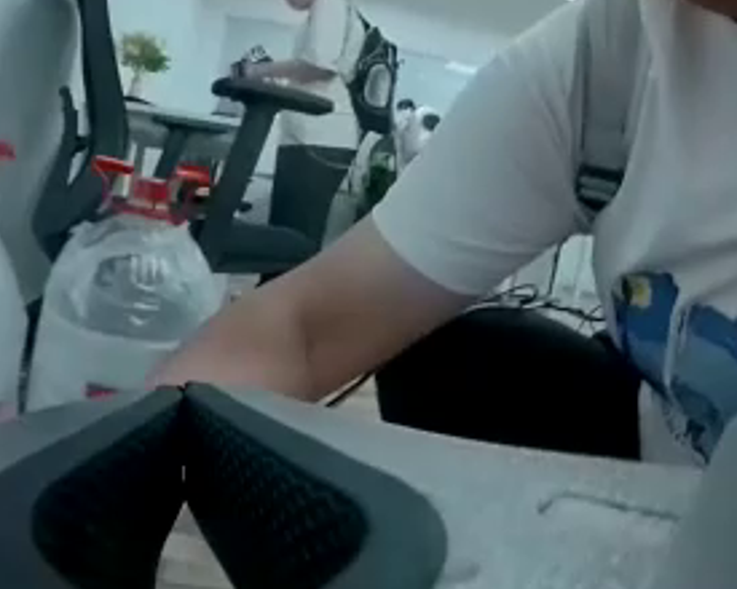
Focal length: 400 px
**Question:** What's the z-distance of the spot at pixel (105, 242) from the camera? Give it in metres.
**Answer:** 0.421 m

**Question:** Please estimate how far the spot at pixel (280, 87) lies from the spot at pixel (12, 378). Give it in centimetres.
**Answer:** 61.1 cm

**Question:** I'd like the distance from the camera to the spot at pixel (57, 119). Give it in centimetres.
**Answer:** 77.5 cm

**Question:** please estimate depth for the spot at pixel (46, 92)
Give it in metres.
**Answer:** 0.676 m

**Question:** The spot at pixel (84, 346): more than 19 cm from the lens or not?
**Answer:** Yes

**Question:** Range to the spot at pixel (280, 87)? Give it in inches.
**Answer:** 25.0 in

